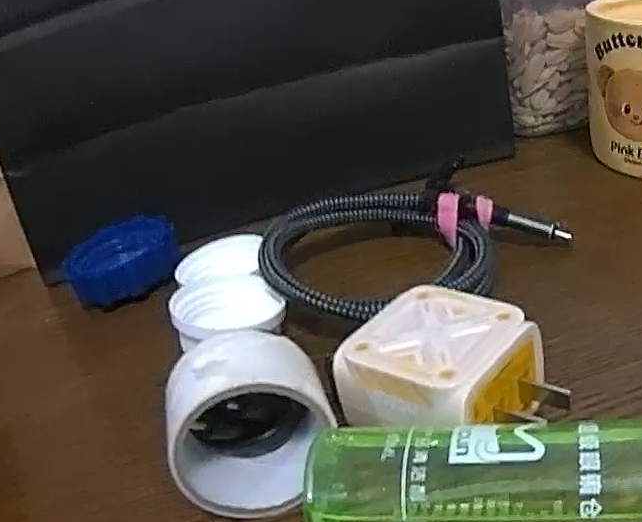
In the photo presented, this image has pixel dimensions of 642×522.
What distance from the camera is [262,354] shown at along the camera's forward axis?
0.192m

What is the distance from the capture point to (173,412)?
18.7 cm

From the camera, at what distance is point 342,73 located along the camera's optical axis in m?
0.358

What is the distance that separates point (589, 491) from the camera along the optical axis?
14.0cm

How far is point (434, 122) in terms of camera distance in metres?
0.374

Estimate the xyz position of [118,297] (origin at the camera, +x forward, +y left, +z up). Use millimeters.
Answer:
(327, 91, -14)

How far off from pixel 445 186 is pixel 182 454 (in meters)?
0.196

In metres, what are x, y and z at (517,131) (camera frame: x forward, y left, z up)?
(0.407, -0.108, 0.075)

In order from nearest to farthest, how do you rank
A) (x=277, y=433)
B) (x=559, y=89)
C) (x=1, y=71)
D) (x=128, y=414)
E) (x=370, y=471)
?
1. (x=370, y=471)
2. (x=277, y=433)
3. (x=128, y=414)
4. (x=1, y=71)
5. (x=559, y=89)

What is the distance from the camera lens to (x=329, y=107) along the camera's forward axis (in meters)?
0.364

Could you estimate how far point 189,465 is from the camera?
0.640 ft

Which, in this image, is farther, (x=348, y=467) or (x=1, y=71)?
(x=1, y=71)

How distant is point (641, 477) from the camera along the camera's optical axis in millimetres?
139

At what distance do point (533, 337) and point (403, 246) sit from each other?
12.9 centimetres

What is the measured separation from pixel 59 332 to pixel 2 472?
9.2cm

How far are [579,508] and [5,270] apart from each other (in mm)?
358

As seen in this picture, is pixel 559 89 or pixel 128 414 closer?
pixel 128 414

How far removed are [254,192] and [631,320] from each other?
20.1 cm

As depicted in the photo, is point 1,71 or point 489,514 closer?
point 489,514

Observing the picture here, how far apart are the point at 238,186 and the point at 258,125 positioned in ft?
0.105

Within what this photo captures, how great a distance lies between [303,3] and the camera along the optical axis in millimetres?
343

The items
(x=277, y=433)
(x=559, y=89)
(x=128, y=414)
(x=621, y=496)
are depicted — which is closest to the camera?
(x=621, y=496)

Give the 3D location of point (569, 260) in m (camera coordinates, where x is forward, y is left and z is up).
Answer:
(0.282, -0.097, 0.001)
